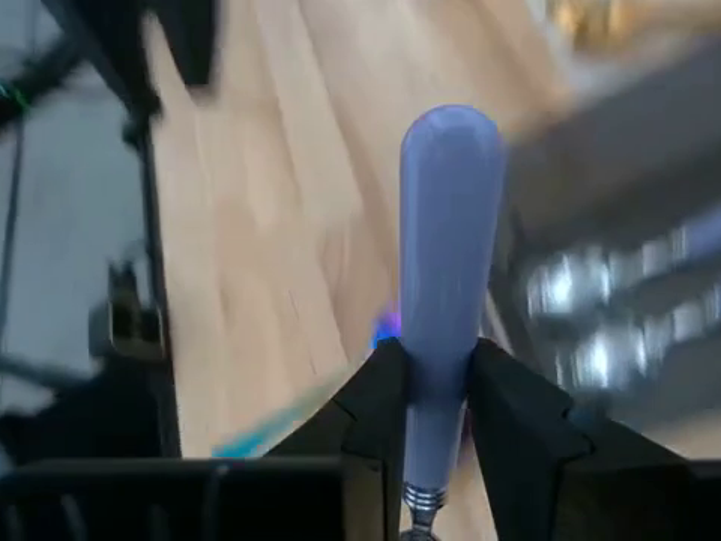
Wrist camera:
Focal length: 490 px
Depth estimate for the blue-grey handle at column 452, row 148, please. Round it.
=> Roughly 8 cm.
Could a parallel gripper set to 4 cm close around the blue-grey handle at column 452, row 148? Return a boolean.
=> true
